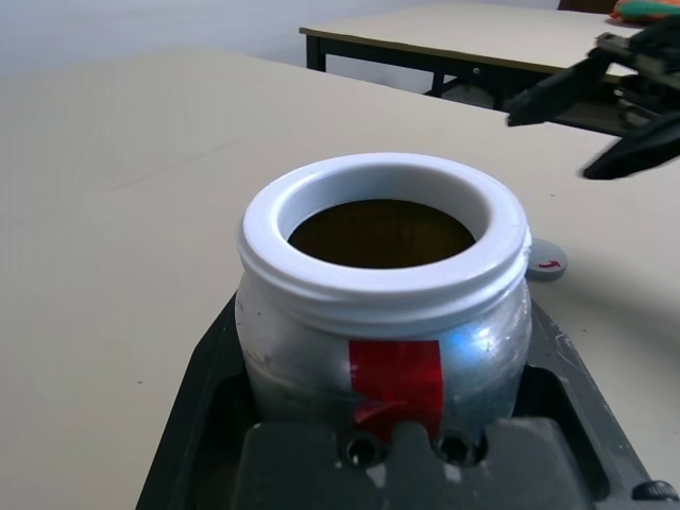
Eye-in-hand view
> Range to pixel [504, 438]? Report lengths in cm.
That's 6.2 cm.
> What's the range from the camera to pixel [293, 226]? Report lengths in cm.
9.3 cm.
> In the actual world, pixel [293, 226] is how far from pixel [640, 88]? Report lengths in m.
Around 0.301 m.
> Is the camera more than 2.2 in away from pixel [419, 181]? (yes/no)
Yes.
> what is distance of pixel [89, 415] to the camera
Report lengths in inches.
Close to 8.9 in.
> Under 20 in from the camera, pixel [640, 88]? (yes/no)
Yes.
